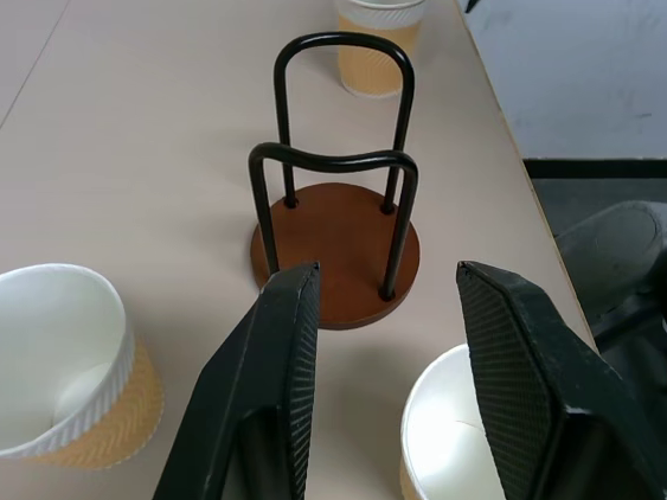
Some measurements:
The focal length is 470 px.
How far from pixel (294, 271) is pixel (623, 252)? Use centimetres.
Approximately 44.2 cm
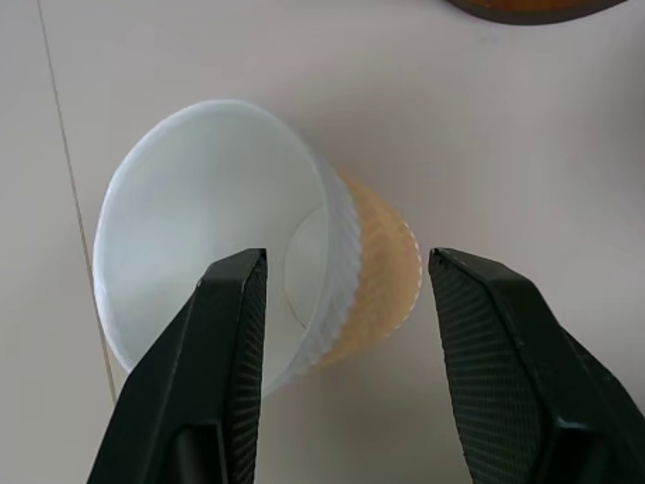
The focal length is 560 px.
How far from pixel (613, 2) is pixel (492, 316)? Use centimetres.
Approximately 15.6 cm
